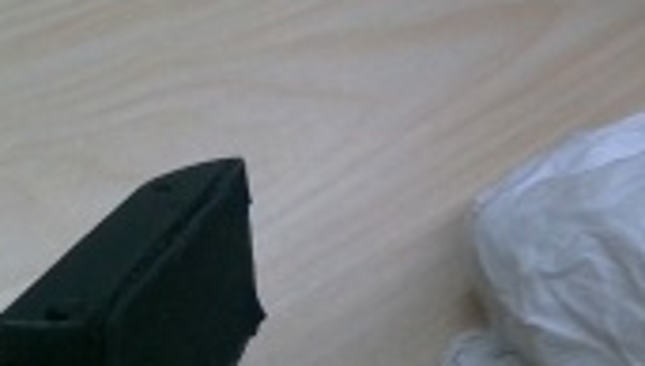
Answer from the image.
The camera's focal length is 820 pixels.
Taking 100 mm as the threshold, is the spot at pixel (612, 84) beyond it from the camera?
Yes.
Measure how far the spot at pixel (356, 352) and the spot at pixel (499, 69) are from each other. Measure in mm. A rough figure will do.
My estimate is 78 mm.
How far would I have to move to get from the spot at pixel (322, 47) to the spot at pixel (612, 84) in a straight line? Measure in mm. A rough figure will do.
They're about 70 mm apart.
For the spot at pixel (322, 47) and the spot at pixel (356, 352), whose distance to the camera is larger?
The spot at pixel (322, 47) is further away.
